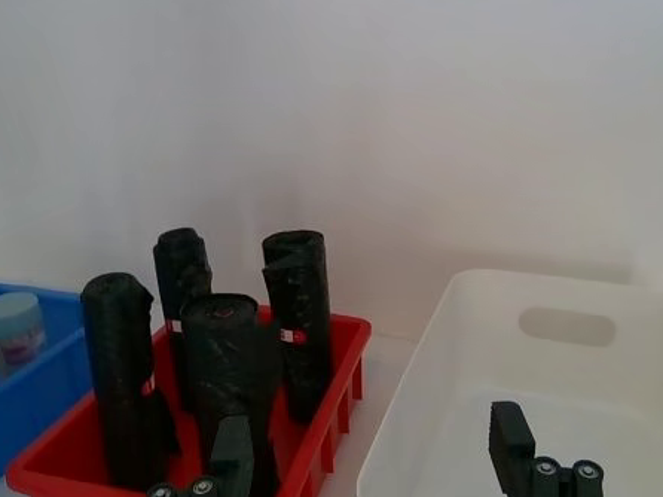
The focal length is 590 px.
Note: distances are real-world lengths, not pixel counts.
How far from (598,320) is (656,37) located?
228 millimetres

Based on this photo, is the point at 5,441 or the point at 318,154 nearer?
the point at 5,441

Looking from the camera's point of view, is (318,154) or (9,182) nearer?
(318,154)

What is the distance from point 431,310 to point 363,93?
22.8cm

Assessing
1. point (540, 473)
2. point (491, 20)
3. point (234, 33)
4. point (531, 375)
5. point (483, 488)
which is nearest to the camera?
point (540, 473)

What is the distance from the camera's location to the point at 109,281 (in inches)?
15.00

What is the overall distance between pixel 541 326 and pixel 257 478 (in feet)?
0.884

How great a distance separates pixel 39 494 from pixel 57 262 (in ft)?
1.459

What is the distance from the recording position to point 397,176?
0.554m

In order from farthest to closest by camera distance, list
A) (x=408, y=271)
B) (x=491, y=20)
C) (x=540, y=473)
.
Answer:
1. (x=408, y=271)
2. (x=491, y=20)
3. (x=540, y=473)

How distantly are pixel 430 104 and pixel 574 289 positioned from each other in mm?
202

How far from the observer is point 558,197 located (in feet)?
1.679

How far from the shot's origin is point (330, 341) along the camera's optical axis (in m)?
0.473

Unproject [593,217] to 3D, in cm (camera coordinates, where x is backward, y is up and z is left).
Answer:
(-50.8, 2.7, -23.3)

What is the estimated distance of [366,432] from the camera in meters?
0.489

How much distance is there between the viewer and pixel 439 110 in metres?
0.516

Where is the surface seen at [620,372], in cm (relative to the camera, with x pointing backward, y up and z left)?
(-47.8, -10.4, -24.2)

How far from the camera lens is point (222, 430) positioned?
0.520ft

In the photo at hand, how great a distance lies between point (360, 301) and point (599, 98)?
0.303m

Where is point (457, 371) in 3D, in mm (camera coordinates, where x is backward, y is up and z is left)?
(-509, -107, -110)

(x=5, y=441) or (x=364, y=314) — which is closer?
(x=5, y=441)

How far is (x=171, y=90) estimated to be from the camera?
0.594m

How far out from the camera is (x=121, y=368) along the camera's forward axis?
0.381m
